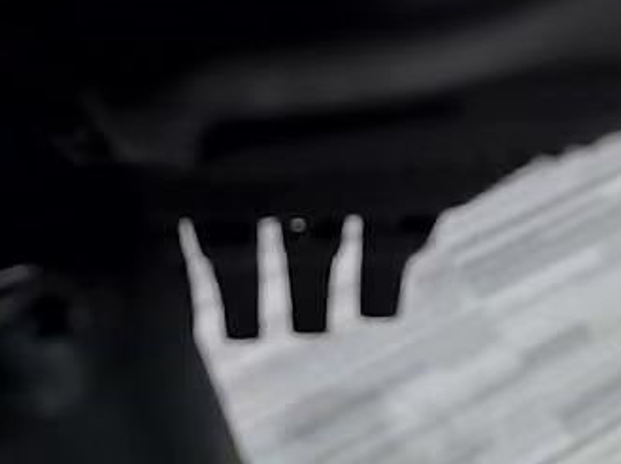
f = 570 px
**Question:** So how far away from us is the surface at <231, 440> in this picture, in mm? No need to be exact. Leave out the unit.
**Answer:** 71

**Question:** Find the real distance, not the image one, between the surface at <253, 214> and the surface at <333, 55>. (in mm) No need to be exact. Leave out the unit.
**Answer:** 26

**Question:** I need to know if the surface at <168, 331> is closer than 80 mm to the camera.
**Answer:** yes

